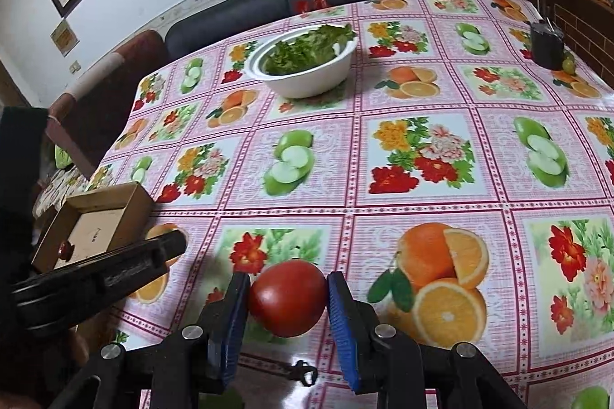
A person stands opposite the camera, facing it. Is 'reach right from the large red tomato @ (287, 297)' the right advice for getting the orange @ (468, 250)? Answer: No.
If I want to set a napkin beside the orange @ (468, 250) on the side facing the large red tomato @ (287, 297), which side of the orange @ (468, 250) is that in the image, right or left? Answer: Left.
